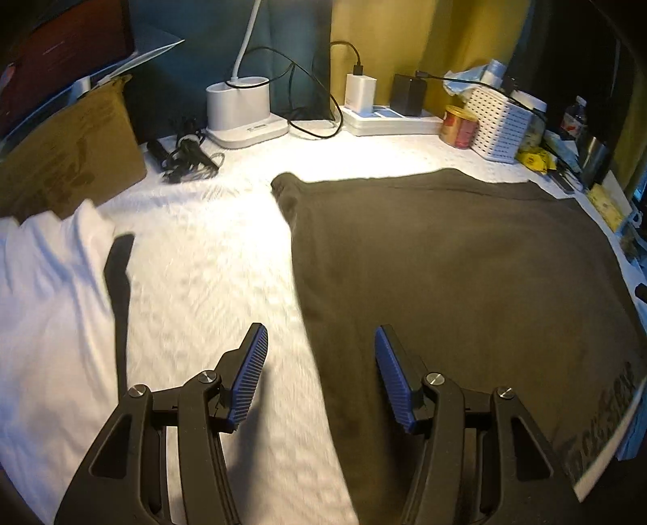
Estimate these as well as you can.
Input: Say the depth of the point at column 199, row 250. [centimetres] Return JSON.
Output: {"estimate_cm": 16.9}
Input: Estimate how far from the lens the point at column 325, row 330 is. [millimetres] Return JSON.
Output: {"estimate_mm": 137}
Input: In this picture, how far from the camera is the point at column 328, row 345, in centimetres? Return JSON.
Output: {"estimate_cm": 13.2}
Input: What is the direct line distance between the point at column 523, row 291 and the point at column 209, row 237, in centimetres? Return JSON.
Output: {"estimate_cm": 26.9}
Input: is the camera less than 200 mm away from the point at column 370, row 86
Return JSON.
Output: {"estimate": false}
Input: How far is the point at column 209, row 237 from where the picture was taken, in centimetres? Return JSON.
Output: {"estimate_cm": 17.7}
